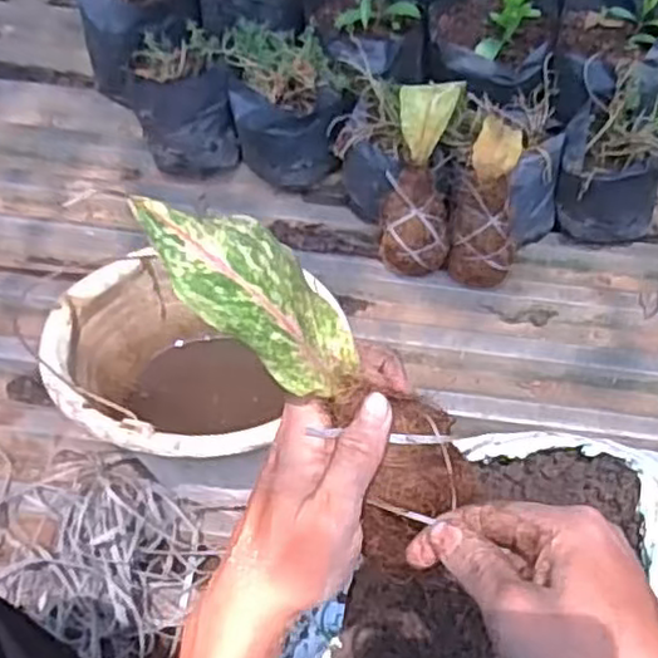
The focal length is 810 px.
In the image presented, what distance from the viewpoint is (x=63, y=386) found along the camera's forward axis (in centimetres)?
70.6

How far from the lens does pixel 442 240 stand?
91.4 centimetres

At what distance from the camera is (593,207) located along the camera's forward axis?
3.004 ft

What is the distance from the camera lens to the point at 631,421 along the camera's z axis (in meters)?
0.81

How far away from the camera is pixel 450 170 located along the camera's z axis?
0.92 metres

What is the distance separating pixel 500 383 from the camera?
87.3 centimetres

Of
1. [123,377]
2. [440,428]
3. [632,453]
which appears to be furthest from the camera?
[123,377]

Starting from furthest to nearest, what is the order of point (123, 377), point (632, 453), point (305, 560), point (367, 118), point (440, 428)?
1. point (367, 118)
2. point (123, 377)
3. point (632, 453)
4. point (440, 428)
5. point (305, 560)

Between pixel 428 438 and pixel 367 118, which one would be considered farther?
pixel 367 118

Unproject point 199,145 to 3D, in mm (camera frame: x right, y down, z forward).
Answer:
(-147, -216, 1036)

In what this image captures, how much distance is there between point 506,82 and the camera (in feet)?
3.20

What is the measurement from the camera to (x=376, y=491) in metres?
0.39

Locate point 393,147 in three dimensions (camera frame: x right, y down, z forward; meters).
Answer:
(0.076, -0.199, 0.920)

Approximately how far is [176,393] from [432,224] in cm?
32.6

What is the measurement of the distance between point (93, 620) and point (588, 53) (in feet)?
2.63

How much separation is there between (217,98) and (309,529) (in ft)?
2.46

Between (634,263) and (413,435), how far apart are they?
2.148 feet

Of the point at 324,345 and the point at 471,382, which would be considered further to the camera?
the point at 471,382

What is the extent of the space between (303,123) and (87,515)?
0.50m

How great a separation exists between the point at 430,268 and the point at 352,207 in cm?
14.4

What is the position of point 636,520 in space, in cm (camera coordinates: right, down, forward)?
(27.2, 17.0, 67.6)

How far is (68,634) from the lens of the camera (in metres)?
0.74

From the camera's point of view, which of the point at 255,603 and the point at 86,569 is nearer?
the point at 255,603
